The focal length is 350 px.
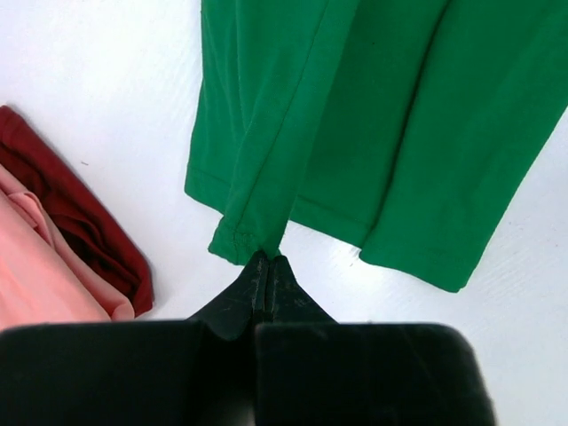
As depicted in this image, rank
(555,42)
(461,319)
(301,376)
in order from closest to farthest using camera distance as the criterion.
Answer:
(301,376)
(555,42)
(461,319)

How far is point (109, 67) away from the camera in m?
0.243

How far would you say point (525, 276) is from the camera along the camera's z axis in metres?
0.244

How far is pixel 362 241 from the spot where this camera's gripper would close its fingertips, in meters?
0.123

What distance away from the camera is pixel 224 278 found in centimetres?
29.7

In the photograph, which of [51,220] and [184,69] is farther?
[51,220]

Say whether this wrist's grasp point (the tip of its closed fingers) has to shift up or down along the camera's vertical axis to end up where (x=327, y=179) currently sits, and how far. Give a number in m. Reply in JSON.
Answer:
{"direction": "up", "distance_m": 0.043}

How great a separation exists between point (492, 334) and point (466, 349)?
11.22 inches

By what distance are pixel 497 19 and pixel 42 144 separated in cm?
32.5

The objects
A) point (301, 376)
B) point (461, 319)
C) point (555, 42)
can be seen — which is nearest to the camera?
point (301, 376)

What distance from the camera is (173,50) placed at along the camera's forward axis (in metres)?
0.230

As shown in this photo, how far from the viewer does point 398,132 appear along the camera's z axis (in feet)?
0.737

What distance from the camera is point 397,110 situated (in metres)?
0.219

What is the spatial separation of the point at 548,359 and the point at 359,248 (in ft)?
0.563

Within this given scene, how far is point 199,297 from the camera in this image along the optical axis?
0.311 meters

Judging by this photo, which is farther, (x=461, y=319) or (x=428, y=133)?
(x=461, y=319)

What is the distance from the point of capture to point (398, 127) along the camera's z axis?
8.79 inches

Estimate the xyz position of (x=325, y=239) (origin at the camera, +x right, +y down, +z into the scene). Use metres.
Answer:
(0.029, 0.016, 0.263)

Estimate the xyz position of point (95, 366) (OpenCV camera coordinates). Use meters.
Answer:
(-0.017, 0.014, 0.031)

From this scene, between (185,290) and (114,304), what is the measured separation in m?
0.059

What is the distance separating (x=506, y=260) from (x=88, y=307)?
0.306 metres

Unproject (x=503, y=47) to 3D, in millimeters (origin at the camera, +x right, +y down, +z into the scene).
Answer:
(122, -96, 193)

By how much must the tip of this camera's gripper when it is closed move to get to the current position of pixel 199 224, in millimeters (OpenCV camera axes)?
(-65, -11, 131)

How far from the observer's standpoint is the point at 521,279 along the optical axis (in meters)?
0.245

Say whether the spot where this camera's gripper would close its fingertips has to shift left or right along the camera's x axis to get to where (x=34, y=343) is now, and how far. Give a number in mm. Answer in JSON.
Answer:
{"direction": "left", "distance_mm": 18}

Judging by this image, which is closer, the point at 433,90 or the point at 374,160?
the point at 433,90
